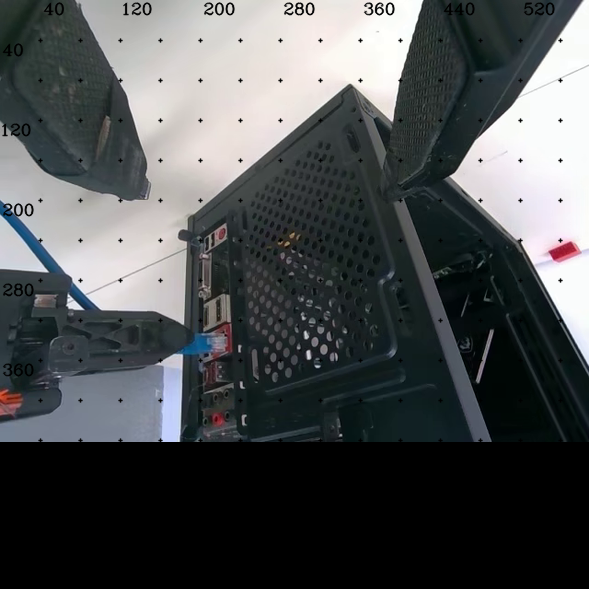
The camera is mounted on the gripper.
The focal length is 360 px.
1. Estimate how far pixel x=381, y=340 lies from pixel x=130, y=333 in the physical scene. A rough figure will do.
The straight-line distance between pixel x=130, y=333 and pixel x=381, y=340 is 13 cm.
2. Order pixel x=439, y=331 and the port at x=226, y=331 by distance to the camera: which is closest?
Of pixel x=439, y=331 and the port at x=226, y=331, the one in front from the camera's view is pixel x=439, y=331.
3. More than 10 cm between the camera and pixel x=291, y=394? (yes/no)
yes
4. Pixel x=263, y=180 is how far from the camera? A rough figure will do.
The camera's distance to pixel x=263, y=180 comes out to 26 cm.
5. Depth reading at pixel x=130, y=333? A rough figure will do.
The camera sees pixel x=130, y=333 at a depth of 19 cm.
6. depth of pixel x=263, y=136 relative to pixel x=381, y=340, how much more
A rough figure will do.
The extra depth of pixel x=263, y=136 over pixel x=381, y=340 is 10 cm.
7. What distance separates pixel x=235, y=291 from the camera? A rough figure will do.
The estimated depth of pixel x=235, y=291 from the camera is 25 cm.
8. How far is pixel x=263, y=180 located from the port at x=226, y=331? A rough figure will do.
Between pixel x=263, y=180 and the port at x=226, y=331, the distance is 11 cm.
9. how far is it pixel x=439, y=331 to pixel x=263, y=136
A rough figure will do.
A string stretched from pixel x=439, y=331 to pixel x=263, y=136 would measure 17 cm.
